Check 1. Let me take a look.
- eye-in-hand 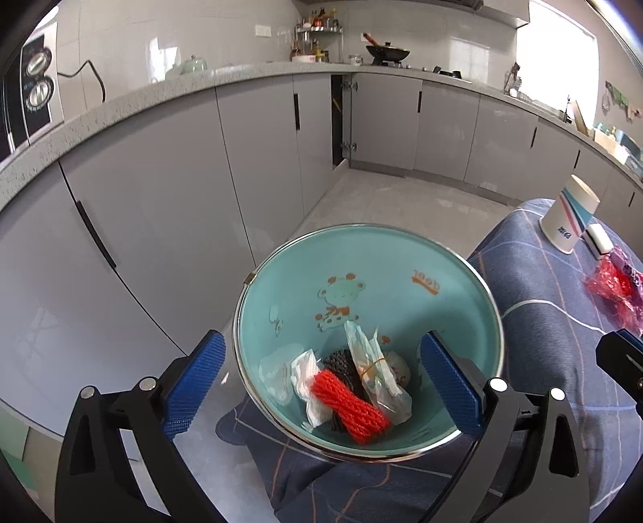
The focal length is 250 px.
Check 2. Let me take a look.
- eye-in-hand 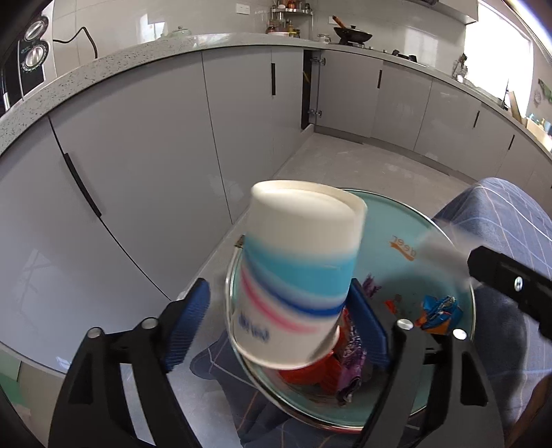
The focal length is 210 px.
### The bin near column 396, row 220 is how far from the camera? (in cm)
21.0 cm

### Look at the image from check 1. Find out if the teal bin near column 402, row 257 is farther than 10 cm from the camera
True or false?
True

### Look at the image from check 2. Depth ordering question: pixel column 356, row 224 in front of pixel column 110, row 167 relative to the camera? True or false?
True

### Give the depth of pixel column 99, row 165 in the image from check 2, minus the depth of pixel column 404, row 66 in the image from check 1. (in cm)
-107.6 cm

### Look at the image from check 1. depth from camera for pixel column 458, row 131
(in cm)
124.3 cm

